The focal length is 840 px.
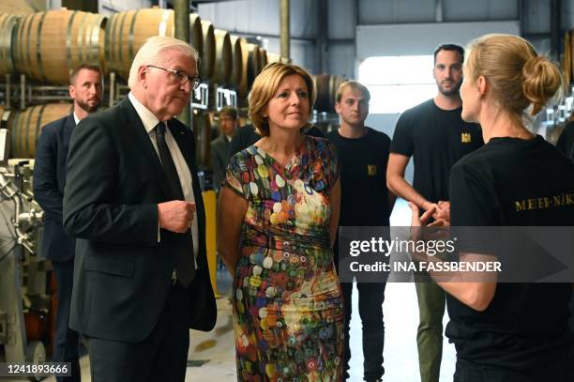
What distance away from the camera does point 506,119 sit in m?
1.98

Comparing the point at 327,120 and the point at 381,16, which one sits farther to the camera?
the point at 381,16

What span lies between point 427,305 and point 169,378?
1747 mm

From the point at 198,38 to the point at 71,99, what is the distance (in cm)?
141

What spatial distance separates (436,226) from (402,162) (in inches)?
71.4

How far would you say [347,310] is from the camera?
15.0 feet

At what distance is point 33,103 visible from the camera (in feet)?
28.1

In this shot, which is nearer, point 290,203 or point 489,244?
point 489,244

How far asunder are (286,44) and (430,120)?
7901 millimetres

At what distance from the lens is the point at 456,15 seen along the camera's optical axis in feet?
76.0

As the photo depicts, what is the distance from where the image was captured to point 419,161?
13.1ft

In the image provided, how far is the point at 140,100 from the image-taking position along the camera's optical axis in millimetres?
2621

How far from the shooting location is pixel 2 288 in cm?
489

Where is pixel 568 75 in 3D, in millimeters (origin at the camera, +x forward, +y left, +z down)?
(8062, -2709, -1109)

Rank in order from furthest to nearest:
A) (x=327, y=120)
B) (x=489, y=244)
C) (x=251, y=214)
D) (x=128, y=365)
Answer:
(x=327, y=120) → (x=251, y=214) → (x=128, y=365) → (x=489, y=244)

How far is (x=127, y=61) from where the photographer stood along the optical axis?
7828 mm

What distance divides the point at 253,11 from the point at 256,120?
19.9 m

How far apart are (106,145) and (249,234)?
0.67 m

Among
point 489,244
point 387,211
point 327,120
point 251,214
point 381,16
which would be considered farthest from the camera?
point 381,16

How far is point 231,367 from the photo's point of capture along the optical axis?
534 cm

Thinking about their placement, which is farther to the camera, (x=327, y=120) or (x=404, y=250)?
(x=327, y=120)

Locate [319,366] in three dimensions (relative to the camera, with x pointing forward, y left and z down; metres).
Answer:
(2.88, -0.11, 0.60)

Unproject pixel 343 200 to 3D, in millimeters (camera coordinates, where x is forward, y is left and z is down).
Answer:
(4520, -306, 51)
